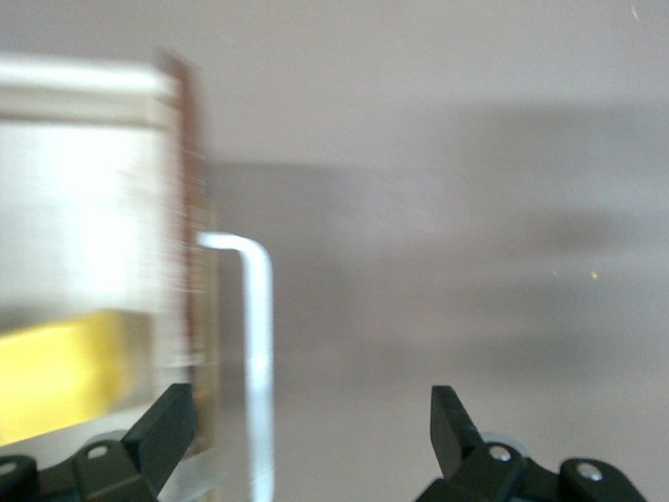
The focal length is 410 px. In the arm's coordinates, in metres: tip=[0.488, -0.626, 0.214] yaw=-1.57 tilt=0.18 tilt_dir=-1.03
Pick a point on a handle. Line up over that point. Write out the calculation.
Handle: at (259, 345)
Spot straight below the gripper: (292, 324)
Error right in the picture ≈ -0.030 m
Error up in the picture ≈ -0.019 m
Picture right, in the arm's axes = (cos(yaw), sin(yaw)) = (cos(-1.57), sin(-1.57)) = (0.001, -1.000)
Picture up, in the arm's axes = (-sin(yaw), cos(yaw)) = (1.000, 0.001)
Move = error right × picture right + error up × picture up = -0.030 × (0.001, -1.000) + (-0.019) × (1.000, 0.001) = (-0.019, 0.030) m
New position = tip + move = (0.488, -0.626) + (-0.019, 0.030) = (0.469, -0.596) m
Distance to move = √((-0.019)² + 0.030²) = 0.036 m
Lined up to begin with (within 0.02 m)? 0.036 ≥ 0.02, so no
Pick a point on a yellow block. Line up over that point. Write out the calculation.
Yellow block: at (64, 378)
Spot straight below the gripper: (292, 324)
Error right in the picture ≈ -0.125 m
Error up in the picture ≈ 0.001 m
Picture right, in the arm's axes = (cos(yaw), sin(yaw)) = (cos(-1.57), sin(-1.57)) = (0.001, -1.000)
Picture up, in the arm's axes = (-sin(yaw), cos(yaw)) = (1.000, 0.001)
Move = error right × picture right + error up × picture up = -0.125 × (0.001, -1.000) + 0.001 × (1.000, 0.001) = (0.001, 0.125) m
New position = tip + move = (0.488, -0.626) + (0.001, 0.125) = (0.489, -0.501) m
Distance to move = √(0.001² + 0.125²) = 0.125 m
Lined up to begin with (within 0.02 m)? 0.125 ≥ 0.02, so no
